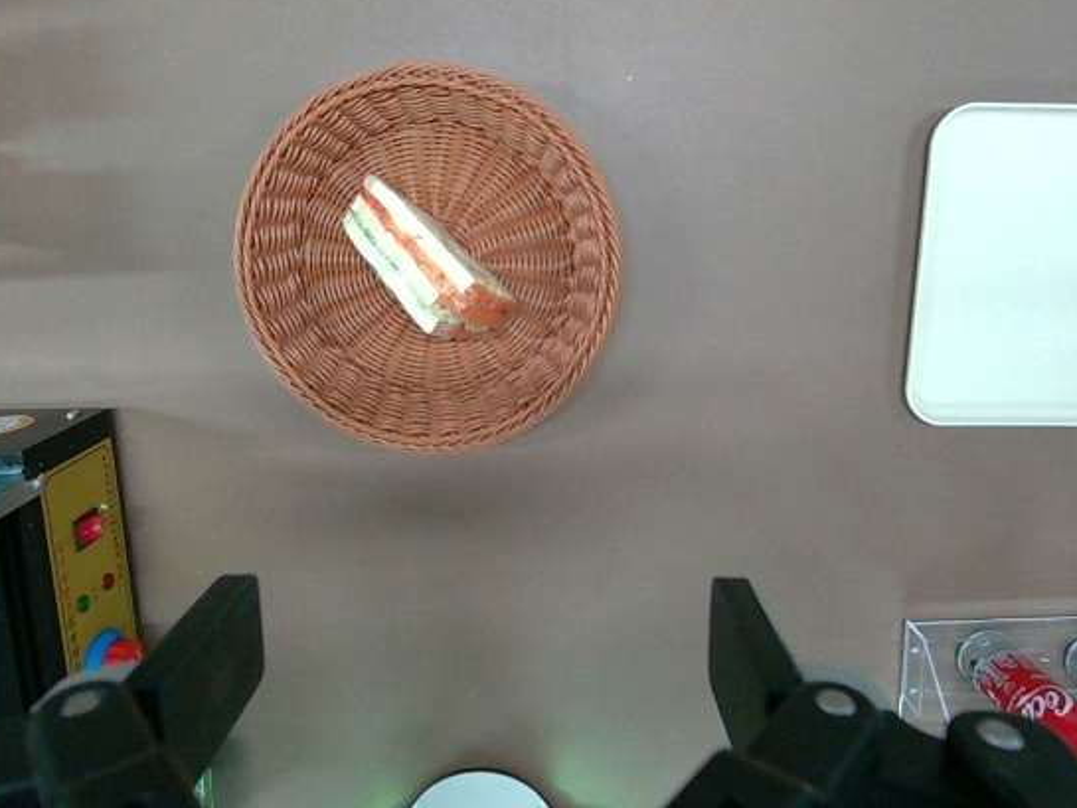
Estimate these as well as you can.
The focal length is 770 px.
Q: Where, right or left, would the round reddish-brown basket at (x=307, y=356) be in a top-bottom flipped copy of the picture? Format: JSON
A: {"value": "left"}
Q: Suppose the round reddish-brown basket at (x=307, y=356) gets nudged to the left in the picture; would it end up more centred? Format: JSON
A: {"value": "no"}
